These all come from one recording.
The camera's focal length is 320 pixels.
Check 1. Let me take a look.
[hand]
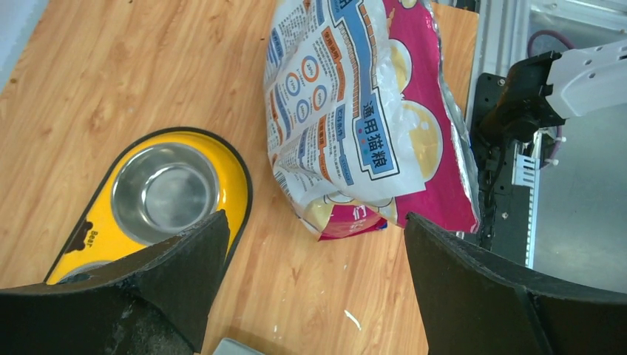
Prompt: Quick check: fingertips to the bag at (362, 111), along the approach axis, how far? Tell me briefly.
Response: Looks like 11.6 centimetres.

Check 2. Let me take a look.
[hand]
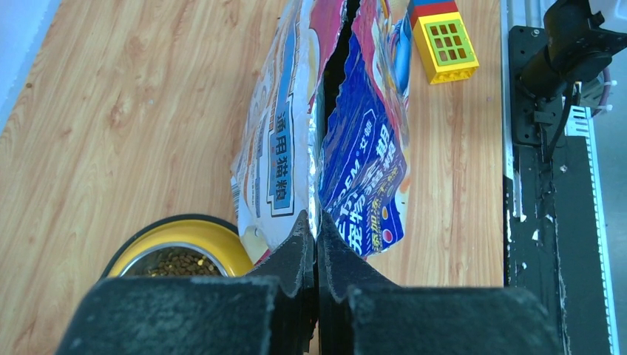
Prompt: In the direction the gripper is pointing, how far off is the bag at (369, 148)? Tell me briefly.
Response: Approximately 5.1 centimetres.

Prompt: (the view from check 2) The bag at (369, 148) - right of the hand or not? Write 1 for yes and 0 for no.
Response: 1

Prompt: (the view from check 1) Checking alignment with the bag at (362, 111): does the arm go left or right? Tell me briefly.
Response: Hmm, right.

